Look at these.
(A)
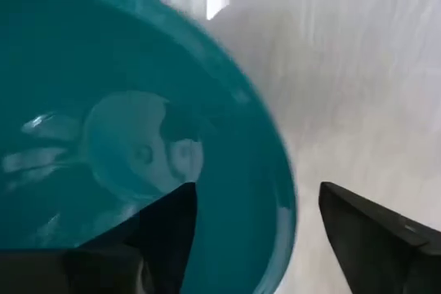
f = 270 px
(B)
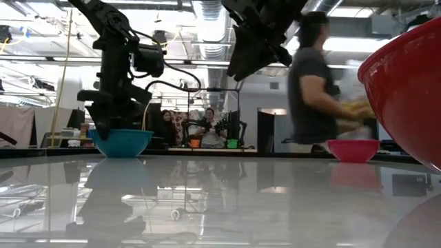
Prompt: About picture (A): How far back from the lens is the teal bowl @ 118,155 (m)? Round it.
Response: 0.15 m

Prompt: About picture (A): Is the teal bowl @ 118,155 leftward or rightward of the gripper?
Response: left

